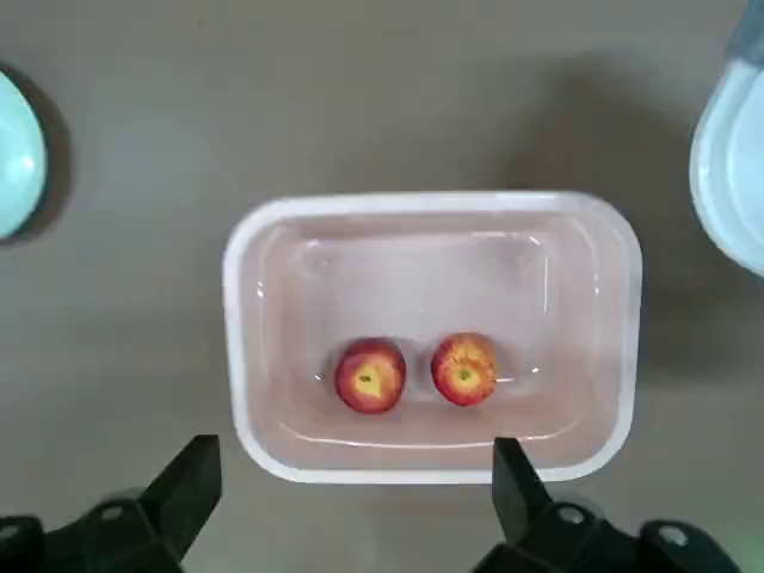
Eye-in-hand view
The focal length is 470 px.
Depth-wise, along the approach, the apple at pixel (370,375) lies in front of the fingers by 0.293 metres.
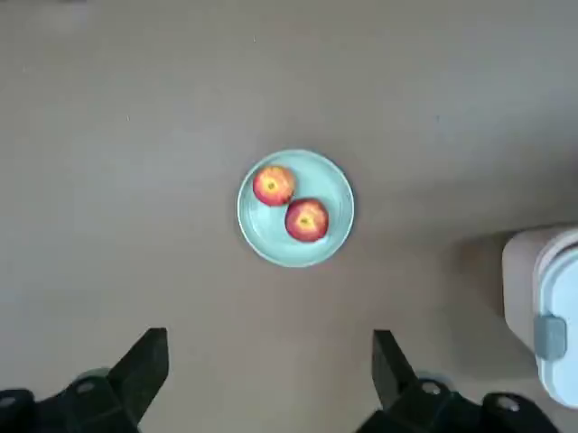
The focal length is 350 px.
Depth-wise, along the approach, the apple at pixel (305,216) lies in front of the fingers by 0.404 metres.
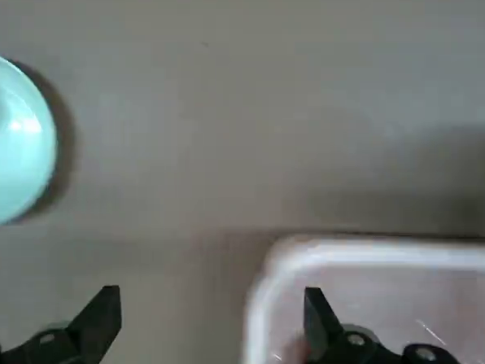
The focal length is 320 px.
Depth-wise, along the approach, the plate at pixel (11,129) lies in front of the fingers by 0.220 metres.
